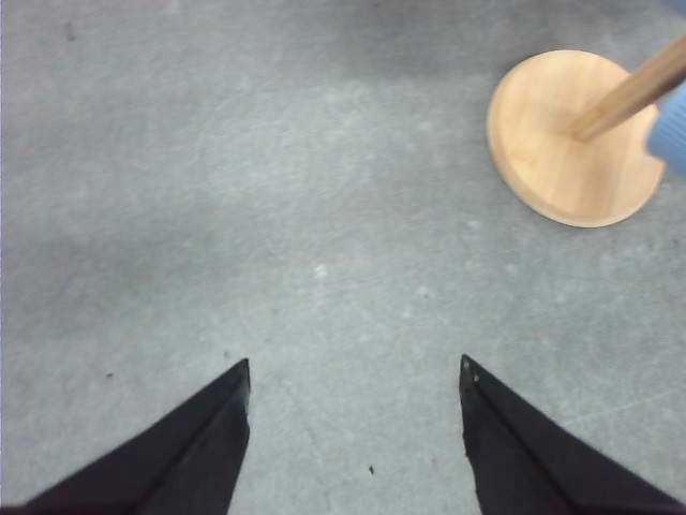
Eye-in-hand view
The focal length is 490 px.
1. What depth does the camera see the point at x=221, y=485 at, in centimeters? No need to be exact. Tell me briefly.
From where the picture was taken, the point at x=221, y=485 is about 10 cm away.
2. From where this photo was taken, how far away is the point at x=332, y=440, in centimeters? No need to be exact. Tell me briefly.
The depth of the point at x=332, y=440 is 33 cm.
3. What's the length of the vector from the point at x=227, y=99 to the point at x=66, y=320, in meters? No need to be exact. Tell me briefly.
From the point at x=227, y=99 to the point at x=66, y=320 it is 0.19 m.
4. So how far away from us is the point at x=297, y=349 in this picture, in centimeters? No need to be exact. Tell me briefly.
The point at x=297, y=349 sits 34 cm from the camera.
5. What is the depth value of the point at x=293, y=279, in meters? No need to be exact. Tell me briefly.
Along the camera's viewing axis, the point at x=293, y=279 is 0.35 m out.
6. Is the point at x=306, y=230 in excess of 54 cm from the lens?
No.
